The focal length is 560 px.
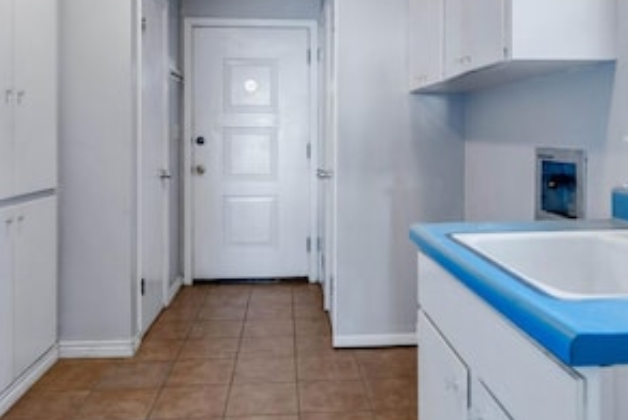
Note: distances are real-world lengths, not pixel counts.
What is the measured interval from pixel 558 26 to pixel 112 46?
2.23 metres

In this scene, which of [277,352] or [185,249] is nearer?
[277,352]

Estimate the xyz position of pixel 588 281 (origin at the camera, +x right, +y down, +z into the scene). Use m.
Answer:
(0.68, 0.17, 1.37)

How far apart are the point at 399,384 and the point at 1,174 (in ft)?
6.40

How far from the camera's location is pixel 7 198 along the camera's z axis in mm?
2391

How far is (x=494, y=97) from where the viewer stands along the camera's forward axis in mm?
2530

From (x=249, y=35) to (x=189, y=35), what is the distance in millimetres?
458

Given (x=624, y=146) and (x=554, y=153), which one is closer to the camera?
(x=624, y=146)

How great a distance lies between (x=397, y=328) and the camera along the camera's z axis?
10.4 ft

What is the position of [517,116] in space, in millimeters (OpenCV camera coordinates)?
(854, -396, 2274)

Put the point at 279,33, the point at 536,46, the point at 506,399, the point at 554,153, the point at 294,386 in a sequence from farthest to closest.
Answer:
the point at 279,33 → the point at 294,386 → the point at 554,153 → the point at 536,46 → the point at 506,399

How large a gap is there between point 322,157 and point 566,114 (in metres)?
2.31

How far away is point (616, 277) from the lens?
1.33m

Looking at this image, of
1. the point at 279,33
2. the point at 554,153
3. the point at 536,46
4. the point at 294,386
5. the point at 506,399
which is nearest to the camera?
the point at 506,399

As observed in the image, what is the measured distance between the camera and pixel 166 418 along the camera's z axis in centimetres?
245

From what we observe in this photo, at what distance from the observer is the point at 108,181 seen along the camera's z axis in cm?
301

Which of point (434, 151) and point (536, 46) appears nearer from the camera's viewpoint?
point (536, 46)

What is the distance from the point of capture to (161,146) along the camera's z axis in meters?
3.66

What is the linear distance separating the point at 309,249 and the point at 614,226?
320 centimetres

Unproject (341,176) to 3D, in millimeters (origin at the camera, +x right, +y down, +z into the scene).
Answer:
(161, -196, 3063)

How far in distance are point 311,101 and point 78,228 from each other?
6.69 ft

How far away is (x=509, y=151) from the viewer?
7.86 feet

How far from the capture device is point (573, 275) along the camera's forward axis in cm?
139
